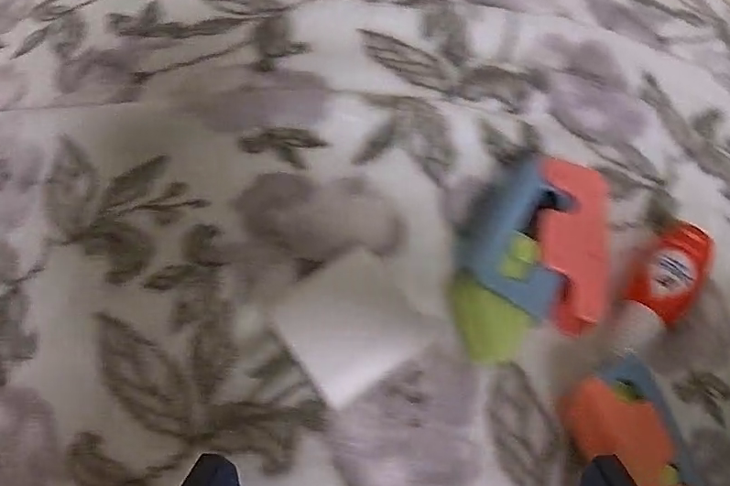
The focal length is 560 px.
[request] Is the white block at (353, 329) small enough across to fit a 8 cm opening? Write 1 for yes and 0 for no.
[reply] 1
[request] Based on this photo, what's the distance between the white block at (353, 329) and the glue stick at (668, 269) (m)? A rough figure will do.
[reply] They're about 0.13 m apart.
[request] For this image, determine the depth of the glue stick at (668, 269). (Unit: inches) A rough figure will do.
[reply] Depth: 9 in.
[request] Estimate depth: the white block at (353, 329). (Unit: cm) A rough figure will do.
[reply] About 18 cm.
